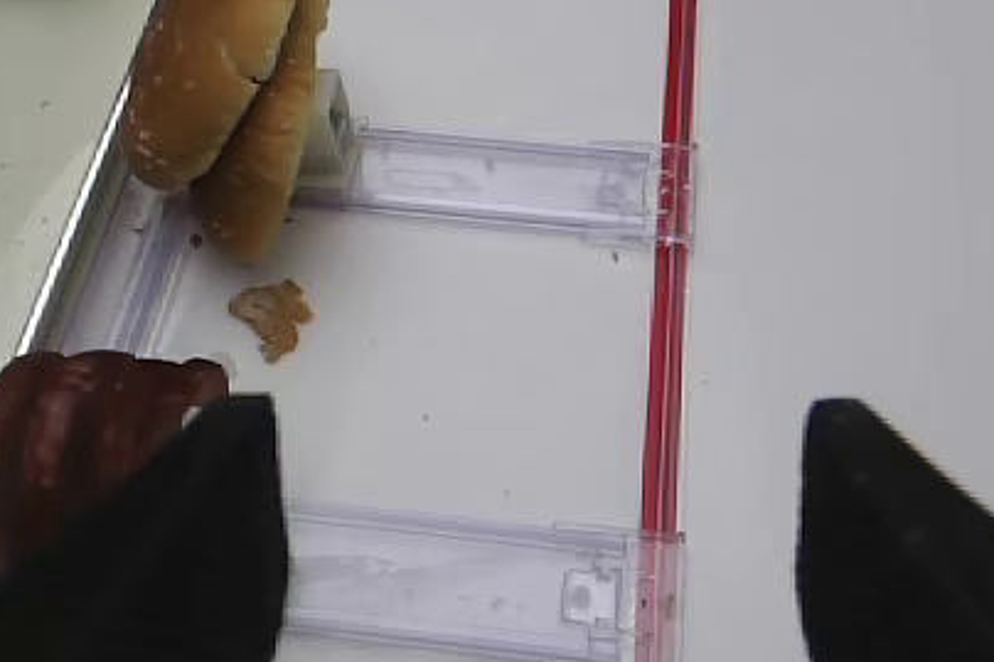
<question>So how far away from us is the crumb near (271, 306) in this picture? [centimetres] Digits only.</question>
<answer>37.5</answer>
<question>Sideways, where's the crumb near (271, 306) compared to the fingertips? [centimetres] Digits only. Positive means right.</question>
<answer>-8.3</answer>
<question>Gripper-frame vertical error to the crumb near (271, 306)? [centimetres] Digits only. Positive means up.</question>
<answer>-10.7</answer>
